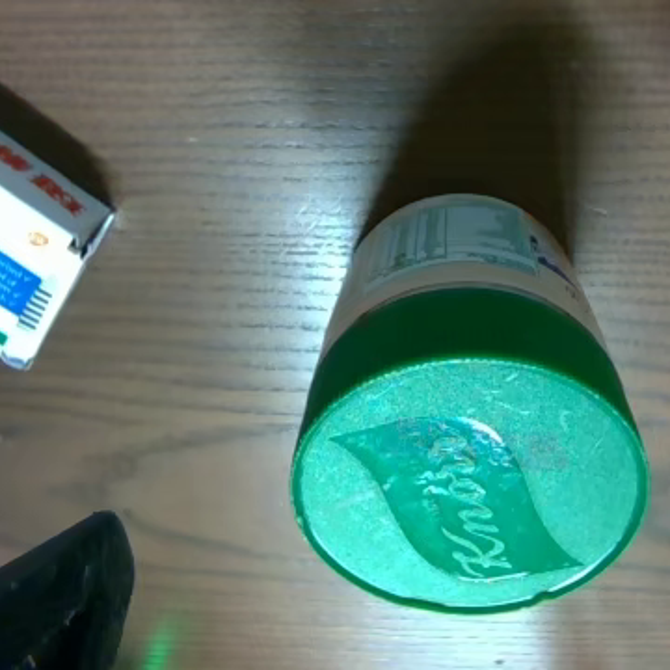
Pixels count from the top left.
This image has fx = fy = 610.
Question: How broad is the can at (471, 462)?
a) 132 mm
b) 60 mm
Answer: b)

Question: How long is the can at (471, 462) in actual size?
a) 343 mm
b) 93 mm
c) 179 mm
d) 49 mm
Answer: b)

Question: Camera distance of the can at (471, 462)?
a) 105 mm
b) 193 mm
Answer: a)

